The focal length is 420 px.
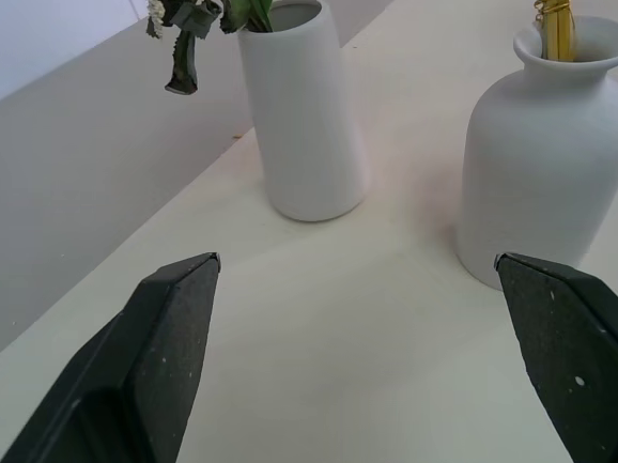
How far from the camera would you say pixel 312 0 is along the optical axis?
0.25 m

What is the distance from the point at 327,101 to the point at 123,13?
1.932 ft

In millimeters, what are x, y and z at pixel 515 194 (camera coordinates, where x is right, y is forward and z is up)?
(99, 197, 18)

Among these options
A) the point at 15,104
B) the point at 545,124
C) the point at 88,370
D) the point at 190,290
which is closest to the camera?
the point at 88,370

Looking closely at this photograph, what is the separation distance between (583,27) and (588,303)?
0.566ft

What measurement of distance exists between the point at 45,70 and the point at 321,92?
1.822 ft

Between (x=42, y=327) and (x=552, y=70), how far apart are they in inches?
13.69

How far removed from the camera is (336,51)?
0.25m

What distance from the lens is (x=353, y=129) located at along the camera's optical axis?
286mm

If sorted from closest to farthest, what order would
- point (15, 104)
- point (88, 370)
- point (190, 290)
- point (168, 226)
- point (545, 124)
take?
point (88, 370), point (190, 290), point (545, 124), point (168, 226), point (15, 104)

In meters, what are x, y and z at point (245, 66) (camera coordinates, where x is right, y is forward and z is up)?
(-0.037, 0.248, 0.097)

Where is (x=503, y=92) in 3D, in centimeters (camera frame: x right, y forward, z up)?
(9.1, 19.4, 6.5)

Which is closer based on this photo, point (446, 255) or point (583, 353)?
point (583, 353)

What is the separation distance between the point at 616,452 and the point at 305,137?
23.0cm

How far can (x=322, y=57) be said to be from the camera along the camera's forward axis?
0.784 feet

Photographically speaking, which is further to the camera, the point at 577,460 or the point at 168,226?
the point at 168,226

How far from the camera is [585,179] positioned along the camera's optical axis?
185mm

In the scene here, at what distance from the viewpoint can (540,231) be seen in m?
0.21

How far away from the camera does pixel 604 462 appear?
0.06m

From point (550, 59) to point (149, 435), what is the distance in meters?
0.21

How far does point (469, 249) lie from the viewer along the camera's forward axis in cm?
24.6

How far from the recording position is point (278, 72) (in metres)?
0.24

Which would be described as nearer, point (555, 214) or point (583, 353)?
point (583, 353)
